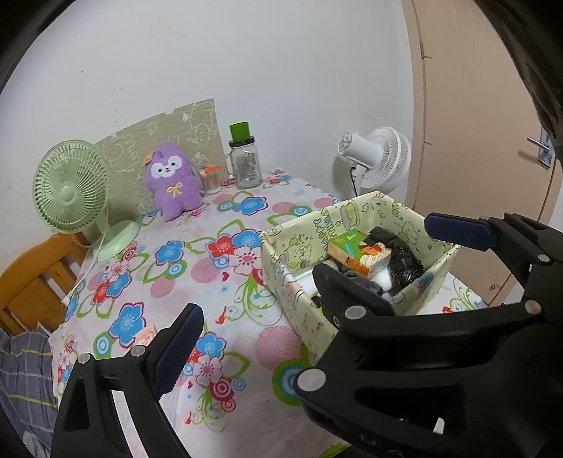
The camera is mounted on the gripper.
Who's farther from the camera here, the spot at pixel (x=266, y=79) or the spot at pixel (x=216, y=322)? spot at pixel (x=266, y=79)
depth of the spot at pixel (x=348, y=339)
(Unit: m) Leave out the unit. 0.061
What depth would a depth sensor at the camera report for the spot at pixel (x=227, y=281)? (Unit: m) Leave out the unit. 0.332
